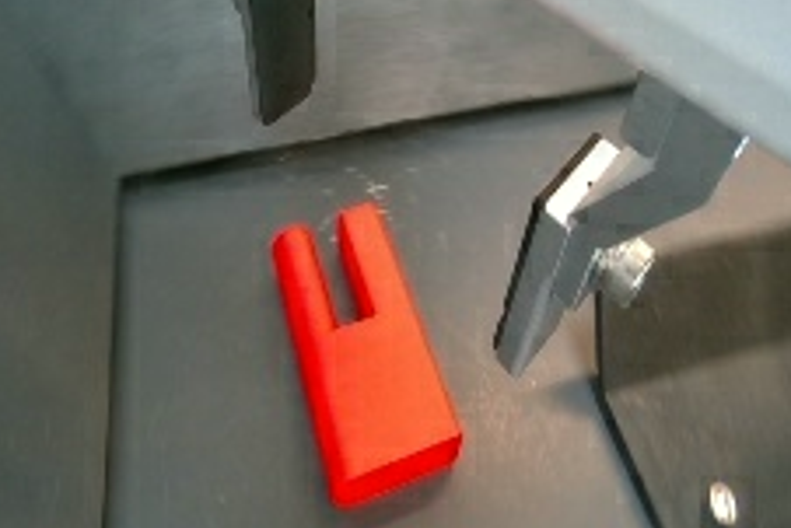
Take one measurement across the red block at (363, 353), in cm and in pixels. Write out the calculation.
True size ~ 5.2 cm
Edge pixels: (303, 373), (426, 334)
Size in pixels = sqrt((426 - 303)**2 + (373 - 334)**2) = 129 px
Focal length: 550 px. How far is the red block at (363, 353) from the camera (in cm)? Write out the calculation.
Distance = focal length * true size / size in pixels = 550 * 5.2 / 129 = 22.2 cm
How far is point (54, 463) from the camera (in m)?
0.196
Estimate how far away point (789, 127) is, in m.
0.057
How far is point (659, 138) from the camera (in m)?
0.089
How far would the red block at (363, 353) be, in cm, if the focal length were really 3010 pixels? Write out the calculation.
Distance = focal length * true size / size in pixels = 3010 * 5.2 / 129 = 121.3 cm
